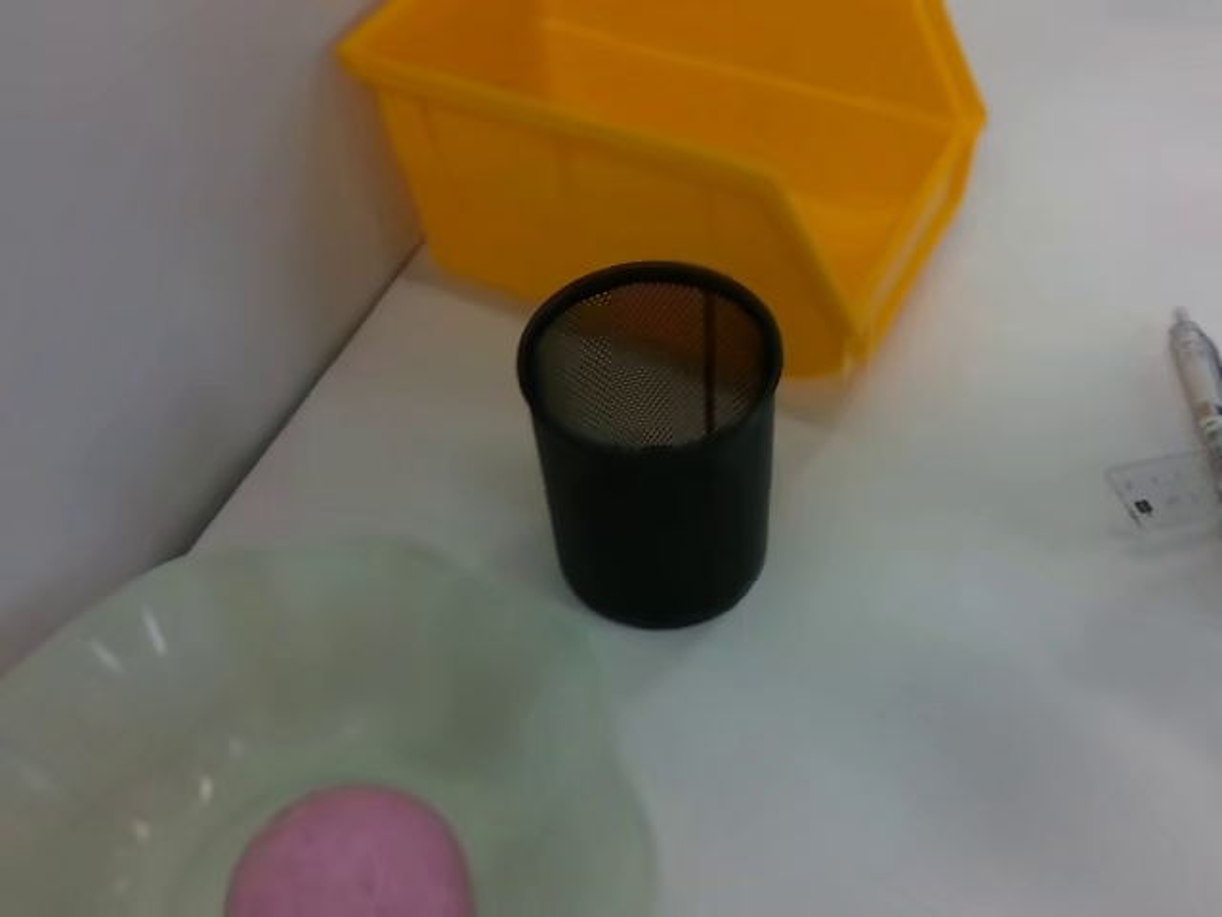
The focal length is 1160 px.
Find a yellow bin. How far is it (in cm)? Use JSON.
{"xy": [783, 144], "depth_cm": 52.9}
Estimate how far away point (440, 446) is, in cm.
48.0
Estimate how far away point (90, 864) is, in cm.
36.9
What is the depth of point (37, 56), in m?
0.333
